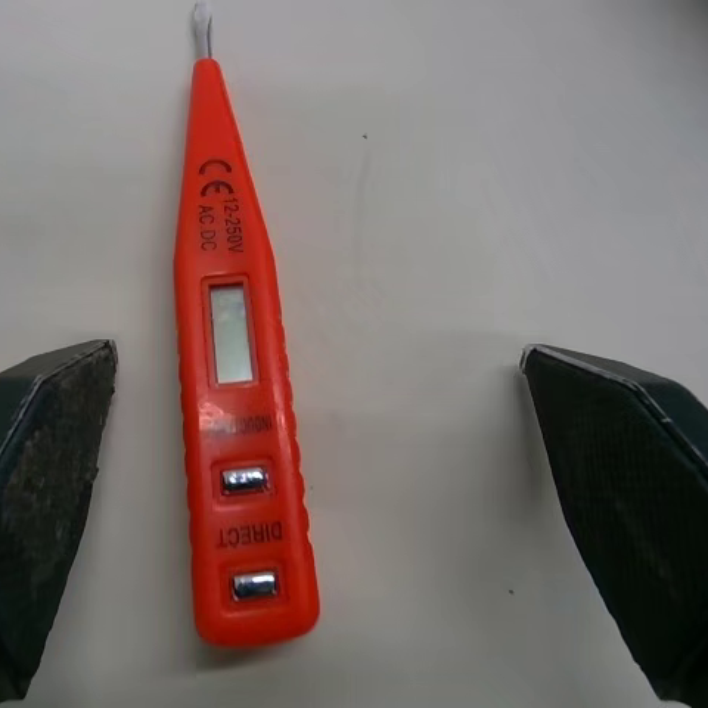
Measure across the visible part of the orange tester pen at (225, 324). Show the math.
True size ≈ 1.7 cm
Edge pixels: (177, 328), (281, 321)
Size in the image = √((281 − 177)² + (328 − 321)²) = 104 px
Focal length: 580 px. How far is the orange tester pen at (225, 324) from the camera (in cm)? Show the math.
Distance = focal length × true size / size in the image = 580 × 1.7 / 104 = 9.5 cm
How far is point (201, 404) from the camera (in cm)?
8.9
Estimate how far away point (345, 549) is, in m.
0.093
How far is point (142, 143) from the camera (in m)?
0.113
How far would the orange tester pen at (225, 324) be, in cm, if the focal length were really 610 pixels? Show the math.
Distance = focal length × true size / size in the image = 610 × 1.7 / 104 = 10.0 cm
